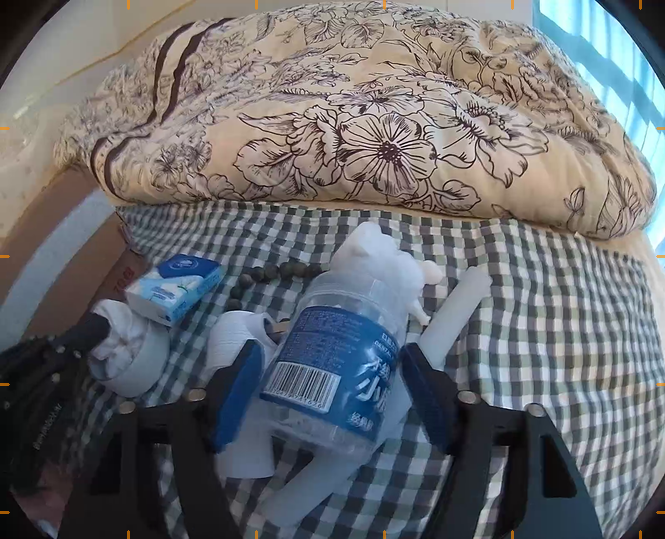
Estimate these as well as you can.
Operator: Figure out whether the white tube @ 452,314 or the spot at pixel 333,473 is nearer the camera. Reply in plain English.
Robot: In the comparison between the spot at pixel 333,473 and the white tube @ 452,314, the closer to the camera is the spot at pixel 333,473.
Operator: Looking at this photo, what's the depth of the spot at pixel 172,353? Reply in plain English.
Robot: The estimated depth of the spot at pixel 172,353 from the camera is 17.1 cm.
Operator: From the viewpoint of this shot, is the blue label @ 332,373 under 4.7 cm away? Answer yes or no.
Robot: no
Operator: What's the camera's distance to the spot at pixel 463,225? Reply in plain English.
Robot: The estimated depth of the spot at pixel 463,225 from the camera is 20.2 cm.
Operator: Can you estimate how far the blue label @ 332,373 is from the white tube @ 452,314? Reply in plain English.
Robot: The distance of the white tube @ 452,314 from the blue label @ 332,373 is about 10.7 cm.
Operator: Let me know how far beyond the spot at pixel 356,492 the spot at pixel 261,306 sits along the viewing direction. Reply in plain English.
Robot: The spot at pixel 261,306 sits deeper in the scene than the spot at pixel 356,492, by 8.6 cm.
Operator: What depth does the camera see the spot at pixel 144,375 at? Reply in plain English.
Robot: Seen from the camera, the spot at pixel 144,375 lies at a depth of 14.7 cm.
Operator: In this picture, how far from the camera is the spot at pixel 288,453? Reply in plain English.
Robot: As far as I can tell, the spot at pixel 288,453 is 12.2 cm from the camera.
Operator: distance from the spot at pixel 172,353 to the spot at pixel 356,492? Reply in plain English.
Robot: Taking depth into account, the spot at pixel 172,353 and the spot at pixel 356,492 are 16.6 cm apart.
